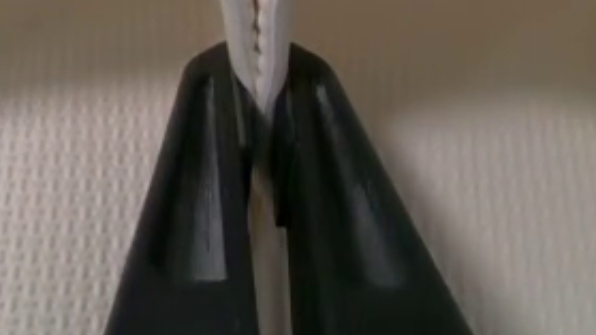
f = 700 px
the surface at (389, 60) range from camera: 213 mm
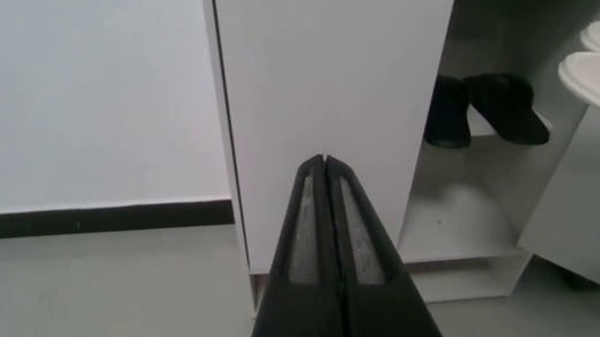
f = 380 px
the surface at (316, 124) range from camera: 471 mm
